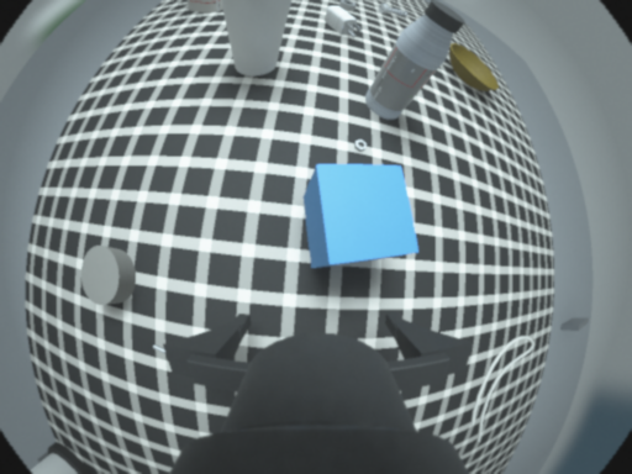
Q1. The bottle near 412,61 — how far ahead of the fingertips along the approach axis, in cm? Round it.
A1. 2cm

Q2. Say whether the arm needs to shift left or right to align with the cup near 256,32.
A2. Left

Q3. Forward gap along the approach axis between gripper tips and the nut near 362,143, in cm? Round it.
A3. 8cm

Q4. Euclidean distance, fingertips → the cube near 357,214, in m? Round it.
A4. 0.07m

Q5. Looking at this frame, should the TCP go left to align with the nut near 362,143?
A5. No

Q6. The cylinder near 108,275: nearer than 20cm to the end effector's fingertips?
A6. Yes

